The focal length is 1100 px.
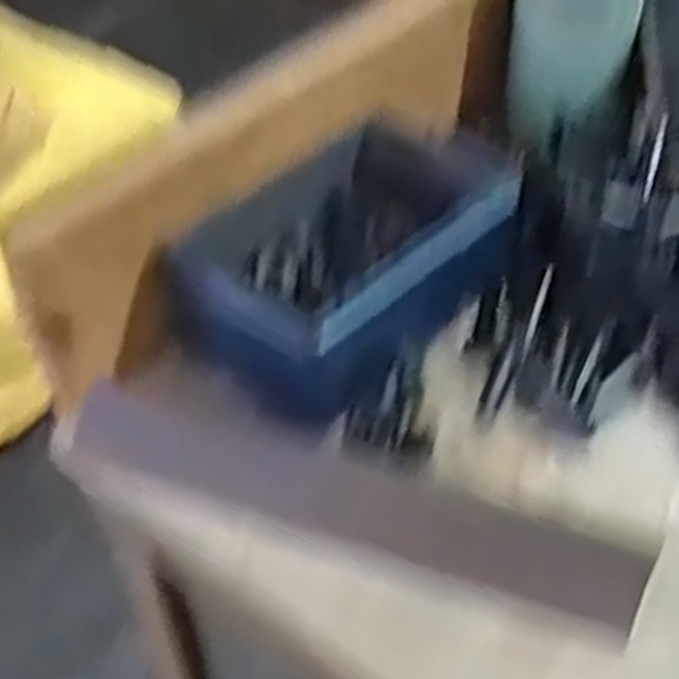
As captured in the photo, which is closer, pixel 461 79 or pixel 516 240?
pixel 516 240

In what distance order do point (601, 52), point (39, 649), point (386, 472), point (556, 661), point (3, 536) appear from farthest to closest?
point (3, 536)
point (39, 649)
point (601, 52)
point (386, 472)
point (556, 661)

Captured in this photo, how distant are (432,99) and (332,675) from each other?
0.347 metres

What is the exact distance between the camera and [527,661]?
397mm

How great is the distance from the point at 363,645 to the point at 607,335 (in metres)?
0.186

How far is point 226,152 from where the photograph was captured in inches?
20.26

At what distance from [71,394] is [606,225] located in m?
0.261

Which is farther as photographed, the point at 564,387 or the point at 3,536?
the point at 3,536

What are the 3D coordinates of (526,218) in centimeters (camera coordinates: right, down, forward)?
(9.1, -5.9, 55.3)

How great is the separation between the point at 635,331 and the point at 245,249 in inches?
7.04

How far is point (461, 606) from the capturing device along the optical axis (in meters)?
0.420

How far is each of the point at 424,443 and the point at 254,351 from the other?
8.6cm

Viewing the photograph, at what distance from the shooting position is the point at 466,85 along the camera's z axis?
0.638 metres

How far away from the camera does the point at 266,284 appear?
20.34 inches

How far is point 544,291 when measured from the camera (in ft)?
1.705

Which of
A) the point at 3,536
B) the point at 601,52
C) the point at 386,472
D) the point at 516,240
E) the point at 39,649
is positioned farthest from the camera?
the point at 3,536

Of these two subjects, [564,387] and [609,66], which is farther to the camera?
[609,66]

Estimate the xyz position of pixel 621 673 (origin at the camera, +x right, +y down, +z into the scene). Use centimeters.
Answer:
(9.9, 11.8, 38.8)

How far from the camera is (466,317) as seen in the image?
0.528m

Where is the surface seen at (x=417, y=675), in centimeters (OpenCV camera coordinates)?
(2.8, 12.1, 39.3)

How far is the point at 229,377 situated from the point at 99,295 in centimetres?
6.8

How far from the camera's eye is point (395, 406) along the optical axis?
47.8 centimetres

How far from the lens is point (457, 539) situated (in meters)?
0.446
